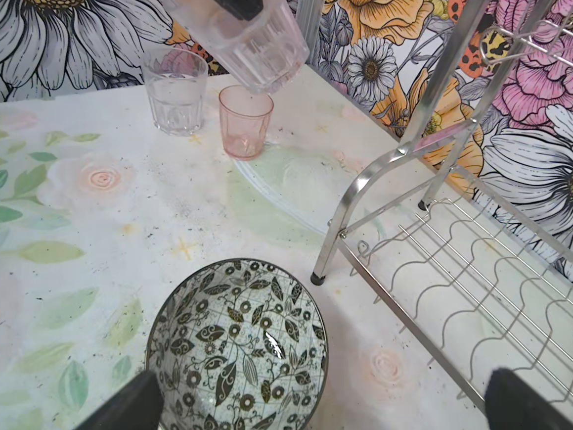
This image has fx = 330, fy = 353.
Query: The leaf-patterned bowl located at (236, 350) on the left side of the tool? (yes/no)
Result: yes
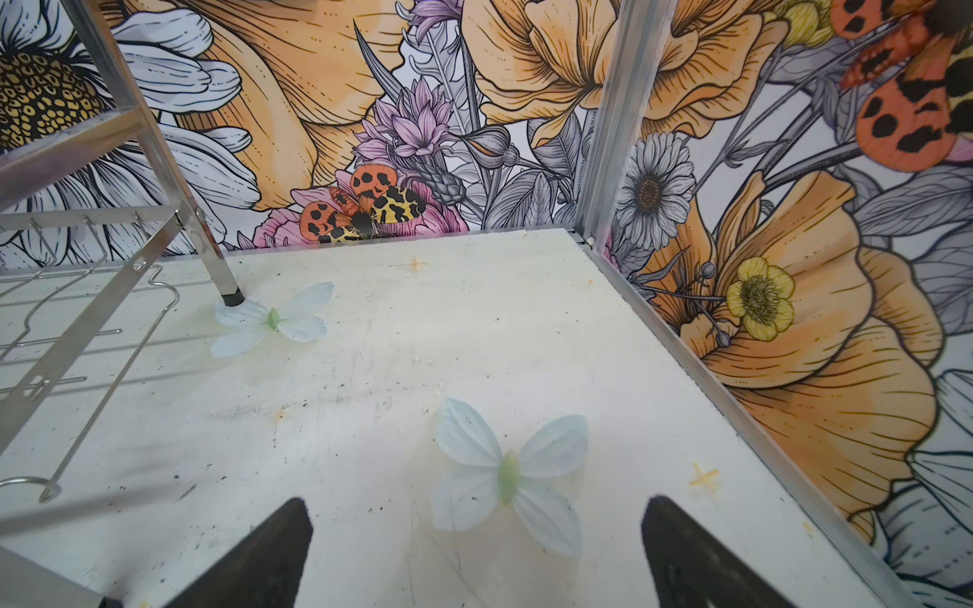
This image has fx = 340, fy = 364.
Query: The dish rack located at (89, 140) on the left side of the tool? (yes/no)
Result: yes
